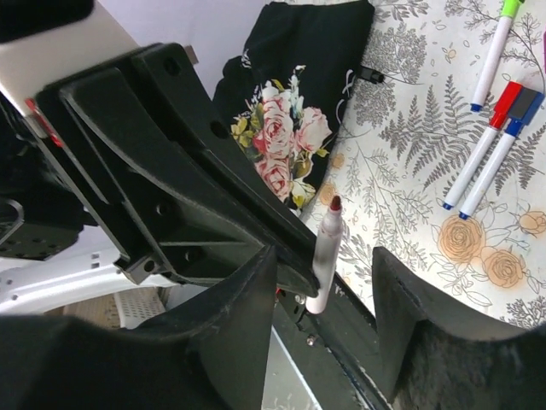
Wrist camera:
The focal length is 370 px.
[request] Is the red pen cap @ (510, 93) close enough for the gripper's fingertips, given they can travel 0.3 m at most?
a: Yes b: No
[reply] a
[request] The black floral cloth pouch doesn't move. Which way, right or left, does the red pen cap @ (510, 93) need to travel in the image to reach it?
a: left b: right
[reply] a
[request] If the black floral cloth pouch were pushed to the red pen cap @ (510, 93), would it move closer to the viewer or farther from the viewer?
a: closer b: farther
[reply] a
